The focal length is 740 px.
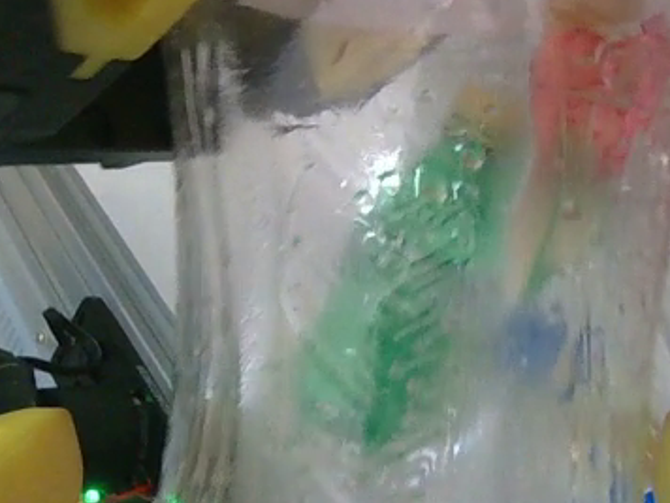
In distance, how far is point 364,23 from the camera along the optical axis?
0.265ft

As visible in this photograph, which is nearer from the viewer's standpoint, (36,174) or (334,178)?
(334,178)

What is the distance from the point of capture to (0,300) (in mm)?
619

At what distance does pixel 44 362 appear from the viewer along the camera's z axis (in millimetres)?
529

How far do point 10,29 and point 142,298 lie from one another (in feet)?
1.468

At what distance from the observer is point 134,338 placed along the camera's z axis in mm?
499

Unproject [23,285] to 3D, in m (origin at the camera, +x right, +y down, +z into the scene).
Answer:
(-0.246, 0.026, 0.596)

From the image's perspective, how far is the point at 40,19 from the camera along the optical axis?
0.064 meters

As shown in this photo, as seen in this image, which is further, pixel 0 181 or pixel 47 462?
pixel 0 181

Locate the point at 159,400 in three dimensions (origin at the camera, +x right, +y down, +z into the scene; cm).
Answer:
(-10.9, 9.1, 47.4)

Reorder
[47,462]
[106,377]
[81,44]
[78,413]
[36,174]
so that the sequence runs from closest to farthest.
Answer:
[81,44], [47,462], [78,413], [106,377], [36,174]

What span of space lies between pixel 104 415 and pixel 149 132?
36.5 cm

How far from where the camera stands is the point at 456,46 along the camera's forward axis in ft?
0.258

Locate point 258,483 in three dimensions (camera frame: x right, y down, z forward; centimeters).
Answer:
(-0.9, 2.7, 9.1)

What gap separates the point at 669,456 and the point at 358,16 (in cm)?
6.5

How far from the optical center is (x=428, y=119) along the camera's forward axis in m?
0.080

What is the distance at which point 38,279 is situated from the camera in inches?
22.91

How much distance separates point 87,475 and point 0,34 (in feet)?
1.359

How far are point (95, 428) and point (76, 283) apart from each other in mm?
147

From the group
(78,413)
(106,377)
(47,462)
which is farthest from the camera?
(106,377)

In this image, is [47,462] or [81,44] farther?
[47,462]

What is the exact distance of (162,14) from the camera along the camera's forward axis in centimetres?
7.3
